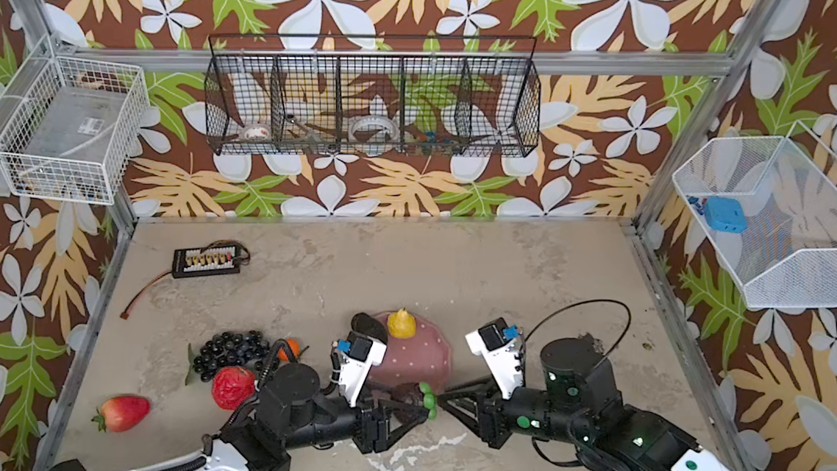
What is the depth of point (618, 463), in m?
0.543
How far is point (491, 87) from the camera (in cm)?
97.5
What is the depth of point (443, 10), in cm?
89.1
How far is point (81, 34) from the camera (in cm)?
92.4
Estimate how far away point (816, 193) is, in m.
0.786
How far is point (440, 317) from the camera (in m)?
1.061
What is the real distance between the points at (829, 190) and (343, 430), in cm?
75.2
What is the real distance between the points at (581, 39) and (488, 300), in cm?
50.2
